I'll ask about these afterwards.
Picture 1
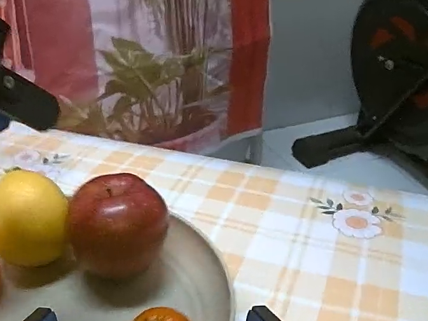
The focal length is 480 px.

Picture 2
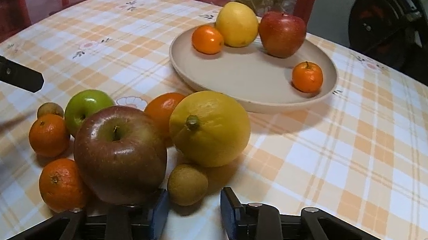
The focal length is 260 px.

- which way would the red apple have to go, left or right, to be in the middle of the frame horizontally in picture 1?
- right
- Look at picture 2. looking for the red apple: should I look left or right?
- right
